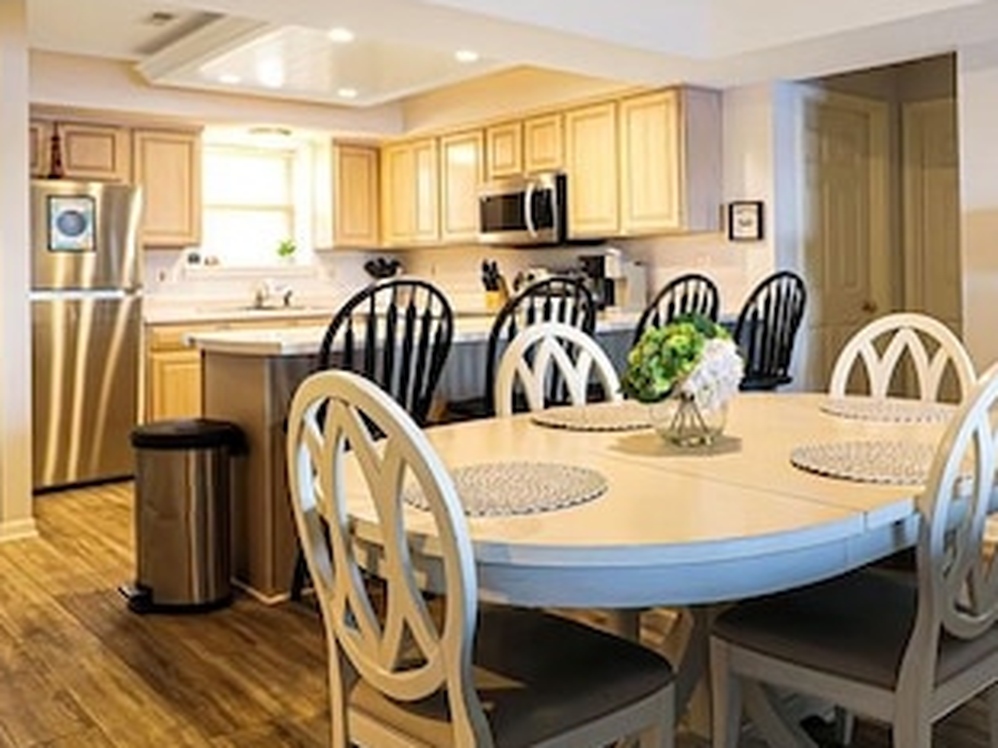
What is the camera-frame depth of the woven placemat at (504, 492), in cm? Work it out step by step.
Opposite edges: (403, 489), (606, 488)
Real size across the view ~ 37.3 cm
Size in the image = sqrt((606 - 403)**2 + (489 - 488)**2) = 203 px
Focal length ~ 960 px
Depth = focal length * real size / size in the image = 960 * 37.3 / 203 = 176.4 cm
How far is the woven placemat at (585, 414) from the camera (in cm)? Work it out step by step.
Opposite edges: (532, 421), (652, 412)
Real size across the view ~ 31.9 cm
Size in the image = sqrt((652 - 532)**2 + (421 - 412)**2) = 120 px
Depth = focal length * real size / size in the image = 960 * 31.9 / 120 = 255.2 cm
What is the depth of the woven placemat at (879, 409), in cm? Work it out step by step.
Opposite edges: (822, 407), (953, 412)
Real size across the view ~ 36.2 cm
Size in the image = sqrt((953 - 822)**2 + (412 - 407)**2) = 131 px
Depth = focal length * real size / size in the image = 960 * 36.2 / 131 = 265.3 cm
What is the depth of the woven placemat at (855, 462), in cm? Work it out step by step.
Opposite edges: (791, 462), (933, 462)
Real size across the view ~ 29.1 cm
Size in the image = 933 - 791 = 142 px
Depth = focal length * real size / size in the image = 960 * 29.1 / 142 = 196.7 cm
